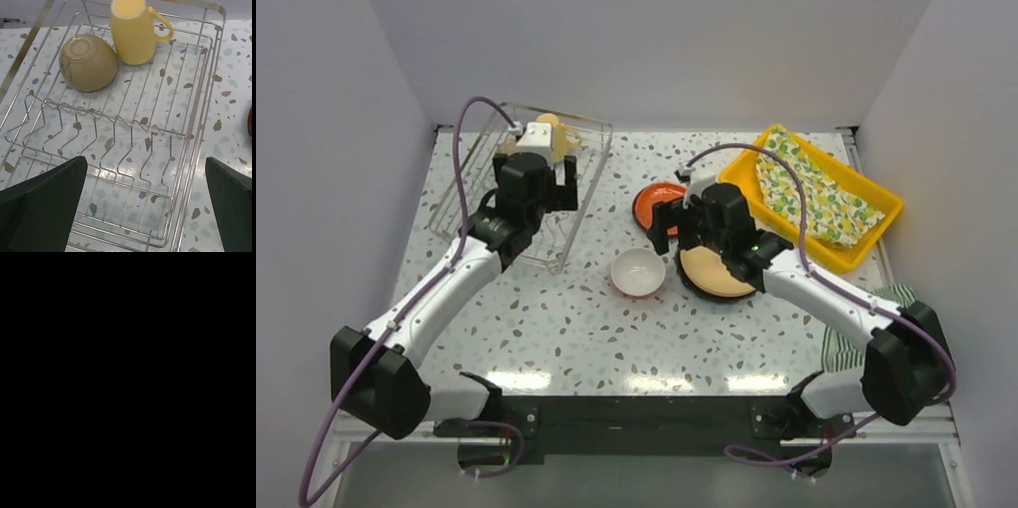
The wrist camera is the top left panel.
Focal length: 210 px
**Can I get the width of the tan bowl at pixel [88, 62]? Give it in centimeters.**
10

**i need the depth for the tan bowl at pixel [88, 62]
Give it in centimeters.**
35

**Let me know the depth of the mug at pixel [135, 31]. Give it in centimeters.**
33

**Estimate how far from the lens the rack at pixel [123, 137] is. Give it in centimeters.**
39

